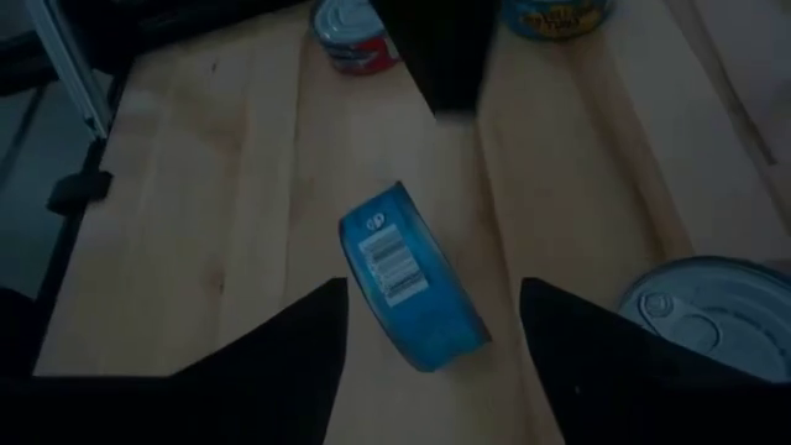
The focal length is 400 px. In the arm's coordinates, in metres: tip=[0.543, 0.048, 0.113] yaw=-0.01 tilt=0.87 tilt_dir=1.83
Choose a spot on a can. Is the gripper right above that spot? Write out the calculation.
Can: at (410, 297)
Spot straight below the gripper: (463, 331)
Offset right in the picture ~ -0.016 m
Offset up in the picture ~ 0.010 m
Picture right, in the arm's axes = (cos(yaw), sin(yaw)) = (cos(-0.01), sin(-0.01)) = (1.000, -0.010)
Picture up, in the arm's axes = (-sin(yaw), cos(yaw)) = (0.010, 1.000)
Move = offset right * picture right + offset up * picture up = -0.016 * (1.000, -0.010) + 0.010 * (0.010, 1.000) = (-0.016, 0.010) m
New position = tip + move = (0.543, 0.048) + (-0.016, 0.010) = (0.527, 0.058) m
Length of the move = sqrt((-0.016)**2 + 0.010**2) = 0.019 m
Lined up (within 0.02 m)? 0.019 < 0.02, so yes
